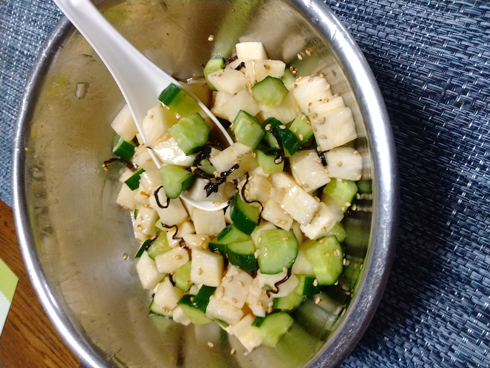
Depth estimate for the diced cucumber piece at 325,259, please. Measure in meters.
around 0.187 m
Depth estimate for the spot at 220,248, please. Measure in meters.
around 0.215 m
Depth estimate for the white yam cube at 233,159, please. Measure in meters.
around 0.198 m
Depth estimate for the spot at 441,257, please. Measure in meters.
around 0.193 m
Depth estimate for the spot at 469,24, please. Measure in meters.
around 0.186 m
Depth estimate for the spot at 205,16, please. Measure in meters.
around 0.211 m
